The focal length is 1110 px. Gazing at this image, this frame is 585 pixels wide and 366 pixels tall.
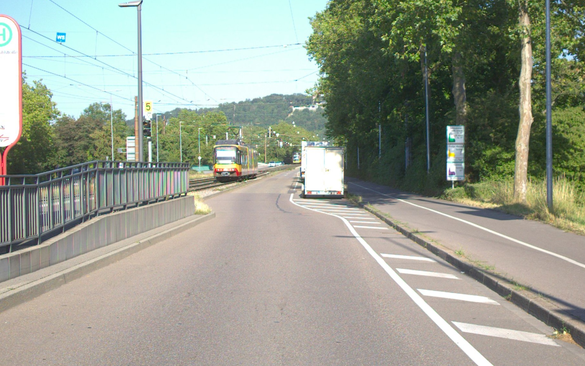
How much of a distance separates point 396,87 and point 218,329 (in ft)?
181

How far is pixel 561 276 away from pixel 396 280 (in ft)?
7.38

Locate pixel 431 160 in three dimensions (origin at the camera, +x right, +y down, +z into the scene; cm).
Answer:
(742, -117, 5922)

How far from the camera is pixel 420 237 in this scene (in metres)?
25.1

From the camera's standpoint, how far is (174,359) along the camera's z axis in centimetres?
894

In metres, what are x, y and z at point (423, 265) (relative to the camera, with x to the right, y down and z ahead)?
(2.12, 1.33, 17.95)

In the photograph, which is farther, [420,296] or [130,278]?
[130,278]

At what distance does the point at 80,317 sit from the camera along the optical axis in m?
11.3

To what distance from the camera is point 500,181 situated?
4530 centimetres

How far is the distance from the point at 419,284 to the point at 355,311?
122 inches

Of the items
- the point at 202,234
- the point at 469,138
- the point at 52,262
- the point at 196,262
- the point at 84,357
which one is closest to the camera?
the point at 84,357

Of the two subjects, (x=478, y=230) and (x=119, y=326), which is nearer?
(x=119, y=326)

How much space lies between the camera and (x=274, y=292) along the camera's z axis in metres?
13.8

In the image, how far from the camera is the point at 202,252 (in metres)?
20.0

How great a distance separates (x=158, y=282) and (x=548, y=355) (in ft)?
22.3

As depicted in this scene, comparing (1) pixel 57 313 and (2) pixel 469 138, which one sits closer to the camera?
(1) pixel 57 313

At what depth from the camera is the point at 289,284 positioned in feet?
48.4

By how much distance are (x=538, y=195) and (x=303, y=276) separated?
840 inches

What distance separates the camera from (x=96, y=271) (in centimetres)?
1569

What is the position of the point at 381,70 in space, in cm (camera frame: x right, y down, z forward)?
(487, -611, 6024)

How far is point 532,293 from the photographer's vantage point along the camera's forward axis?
12.8m

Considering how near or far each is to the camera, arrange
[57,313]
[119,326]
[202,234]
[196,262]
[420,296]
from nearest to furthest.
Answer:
1. [119,326]
2. [57,313]
3. [420,296]
4. [196,262]
5. [202,234]

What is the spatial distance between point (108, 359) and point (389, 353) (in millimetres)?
2365
